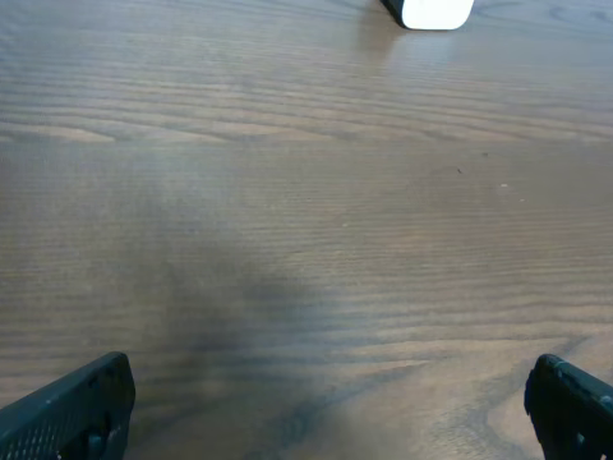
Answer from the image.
Operator: Which object has the greater depth, pixel (517, 295) or pixel (238, 399)? Answer in JSON.
Robot: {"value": "pixel (517, 295)"}
Operator: In this picture, how far from the camera is pixel (445, 95), in centimetres? Answer in JSON.
Robot: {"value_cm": 37.8}
Operator: Which one's further back, pixel (136, 127) or pixel (419, 353)? Answer in JSON.
Robot: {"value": "pixel (136, 127)"}
Operator: What is the depth value of pixel (37, 19), in centimetres? Answer in JSON.
Robot: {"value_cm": 34.6}
Operator: If I'm looking through this camera, how far away is pixel (300, 233), in centimetres? Answer in JSON.
Robot: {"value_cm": 25.9}
Operator: Compute the norm of the vector from pixel (37, 19) to pixel (300, 233). In centimetres, please. Answer in JSON.
Robot: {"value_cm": 28.9}
Operator: need distance pixel (419, 353) to pixel (136, 127)
In centimetres, please. Answer in JSON.
Robot: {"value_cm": 23.6}
Operator: how far away is pixel (517, 295) from pixel (445, 95)
In centimetres, please. Answer in JSON.
Robot: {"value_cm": 20.7}
